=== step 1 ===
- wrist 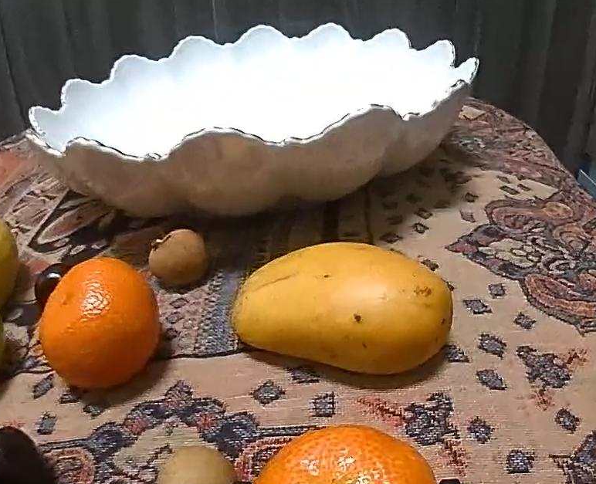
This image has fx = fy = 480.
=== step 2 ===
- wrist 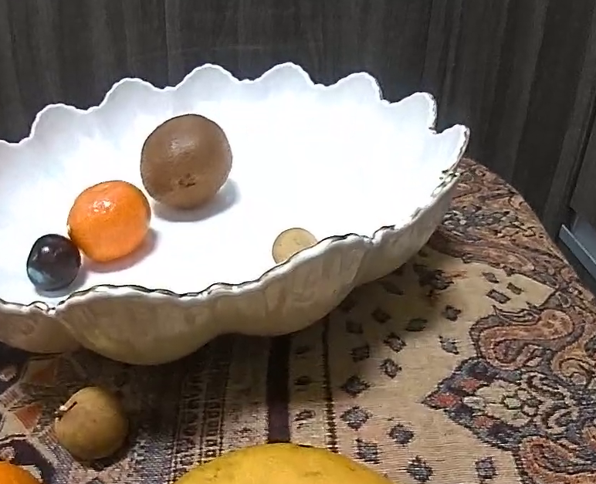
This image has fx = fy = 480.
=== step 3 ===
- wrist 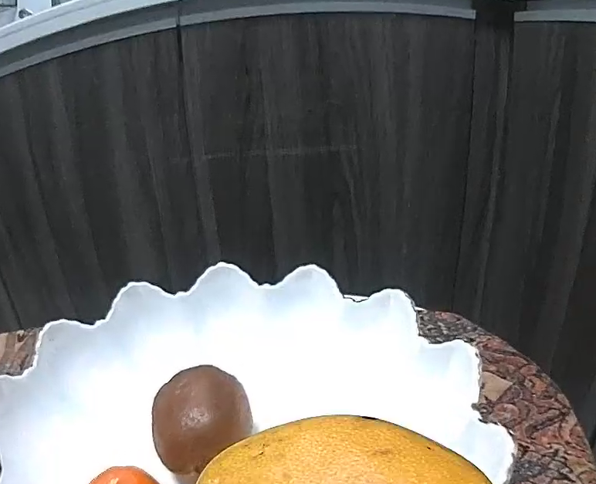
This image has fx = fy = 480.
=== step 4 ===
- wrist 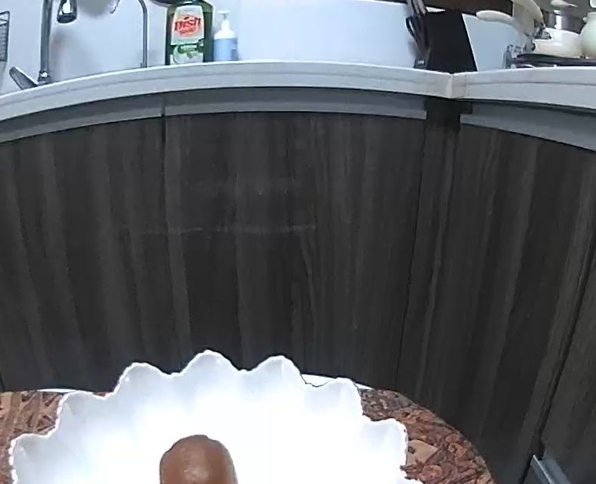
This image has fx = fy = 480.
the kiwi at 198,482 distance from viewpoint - 274 mm
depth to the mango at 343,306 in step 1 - 144 mm
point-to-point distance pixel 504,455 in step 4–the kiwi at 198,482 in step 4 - 401 mm
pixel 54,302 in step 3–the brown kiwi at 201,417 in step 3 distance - 674 mm
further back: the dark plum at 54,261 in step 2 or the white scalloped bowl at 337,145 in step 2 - the white scalloped bowl
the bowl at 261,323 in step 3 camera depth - 310 mm
